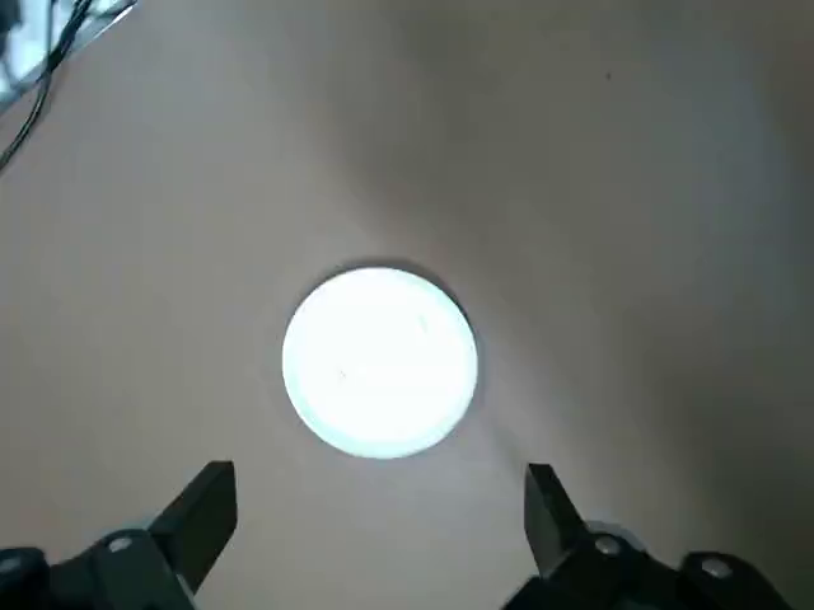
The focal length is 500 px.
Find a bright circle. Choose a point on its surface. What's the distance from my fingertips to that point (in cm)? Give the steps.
Where the fingertips would meet: at (383, 472), depth ≈ 15.6 cm
Bright circle: at (379, 352), depth ≈ 47.9 cm
Ahead = object depth − fingertip depth = 47.9 − 15.6 = 32.3 cm
Right of the fingertips ≈ -2.0 cm
Down from the fingertips ≈ -1.1 cm
Total distance = √(ahead² + right² + down²) = √(32.3² + (-2.0)² + (-1.1)²) = 32.4 cm
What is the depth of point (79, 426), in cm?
50.0
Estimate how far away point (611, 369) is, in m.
0.48
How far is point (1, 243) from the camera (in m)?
0.47
